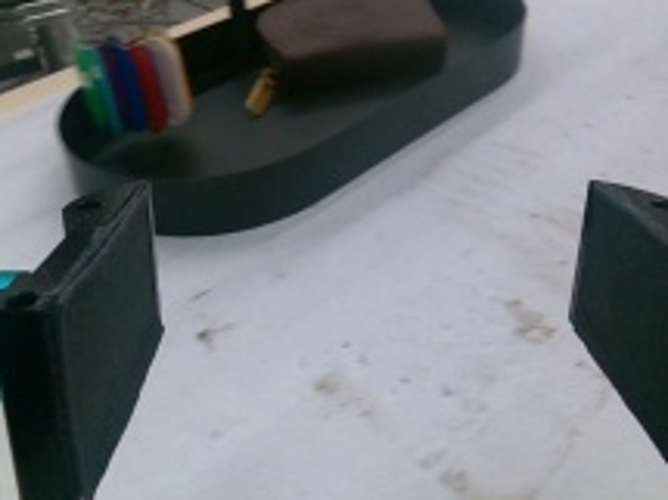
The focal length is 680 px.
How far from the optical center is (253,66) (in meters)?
0.425

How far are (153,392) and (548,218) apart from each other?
17.5 centimetres

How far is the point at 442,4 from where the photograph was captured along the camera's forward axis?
463mm

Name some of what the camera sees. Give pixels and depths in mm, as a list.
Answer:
- tray [318, 181]: 304 mm

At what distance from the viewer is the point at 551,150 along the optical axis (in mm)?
332

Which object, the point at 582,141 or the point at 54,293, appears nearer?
the point at 54,293

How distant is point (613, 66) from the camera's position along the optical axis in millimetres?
399

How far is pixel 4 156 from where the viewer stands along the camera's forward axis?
1.187 ft

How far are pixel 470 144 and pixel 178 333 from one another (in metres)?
0.177

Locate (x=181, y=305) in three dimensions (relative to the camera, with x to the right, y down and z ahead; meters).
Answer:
(-0.059, 0.022, 0.262)

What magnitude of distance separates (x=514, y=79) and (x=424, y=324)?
0.206 m

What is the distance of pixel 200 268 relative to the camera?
0.914 feet

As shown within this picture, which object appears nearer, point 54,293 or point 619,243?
point 54,293

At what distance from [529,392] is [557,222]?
0.309ft

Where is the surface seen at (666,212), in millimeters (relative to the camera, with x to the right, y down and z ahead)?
(47, -5, 96)

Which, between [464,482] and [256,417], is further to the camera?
[256,417]

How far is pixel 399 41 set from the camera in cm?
39.0

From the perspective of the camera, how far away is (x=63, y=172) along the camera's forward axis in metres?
0.345
